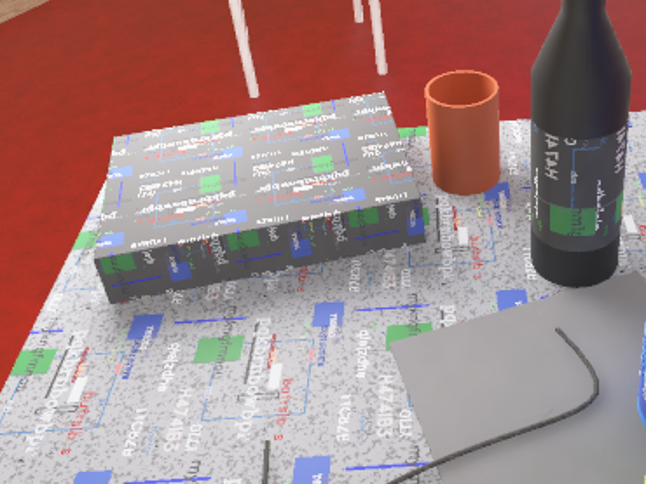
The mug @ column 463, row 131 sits 78.0 centimeters from the camera.
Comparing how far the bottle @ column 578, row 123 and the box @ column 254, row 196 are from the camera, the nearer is the bottle.
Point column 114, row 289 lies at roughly 77.3 centimeters from the camera.
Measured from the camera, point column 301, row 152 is 83.2 centimeters away.
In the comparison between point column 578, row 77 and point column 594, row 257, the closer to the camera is point column 578, row 77.
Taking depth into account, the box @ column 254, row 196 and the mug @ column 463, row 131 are 20.1 centimeters apart.
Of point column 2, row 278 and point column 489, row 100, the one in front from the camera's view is point column 489, row 100.
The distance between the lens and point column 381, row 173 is 78.6 centimeters.
